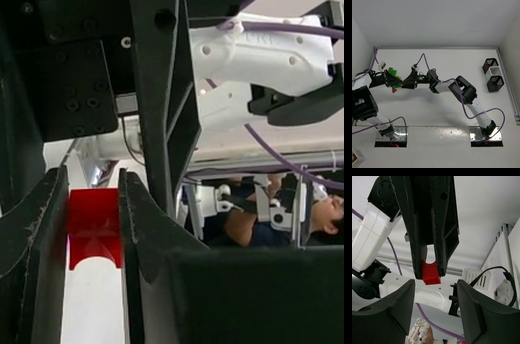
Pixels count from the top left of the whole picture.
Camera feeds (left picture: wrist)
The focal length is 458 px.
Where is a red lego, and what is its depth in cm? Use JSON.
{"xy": [92, 232], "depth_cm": 13.9}
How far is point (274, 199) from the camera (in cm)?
113.3
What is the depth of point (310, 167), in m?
1.002
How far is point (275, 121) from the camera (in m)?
0.485
